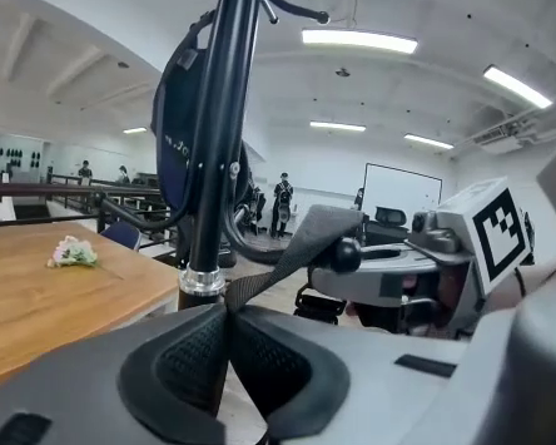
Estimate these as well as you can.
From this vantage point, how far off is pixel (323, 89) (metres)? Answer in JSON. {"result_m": 3.414}
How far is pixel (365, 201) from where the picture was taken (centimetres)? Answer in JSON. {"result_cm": 245.4}
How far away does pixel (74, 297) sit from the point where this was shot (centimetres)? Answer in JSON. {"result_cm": 28.3}
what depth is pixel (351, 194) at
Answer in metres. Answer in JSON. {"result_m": 5.076}
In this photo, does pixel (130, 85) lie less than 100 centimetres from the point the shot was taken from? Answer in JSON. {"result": false}
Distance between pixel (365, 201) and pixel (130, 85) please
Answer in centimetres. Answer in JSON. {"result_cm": 495.4}
